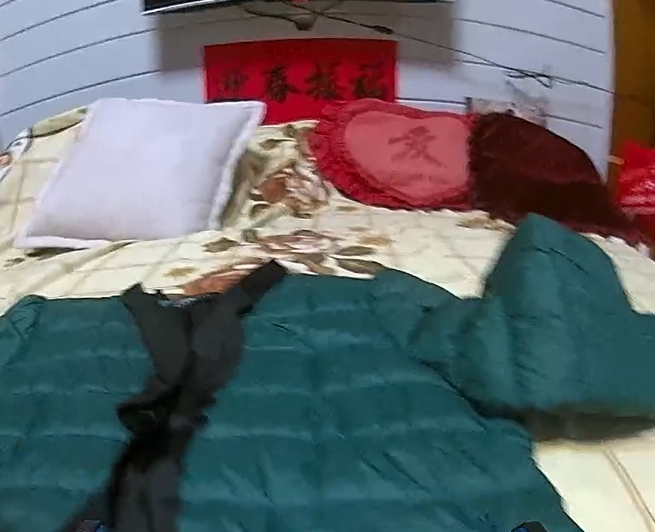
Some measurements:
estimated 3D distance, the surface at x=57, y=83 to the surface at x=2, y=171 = 335 mm.
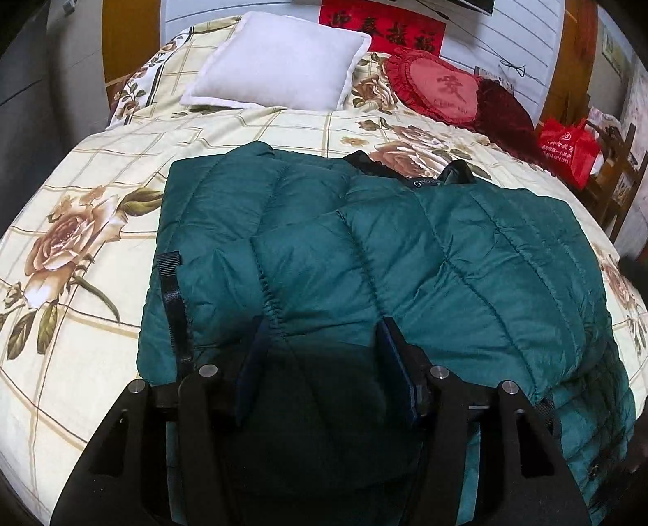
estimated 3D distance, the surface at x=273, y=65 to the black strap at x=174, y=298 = 606 mm.
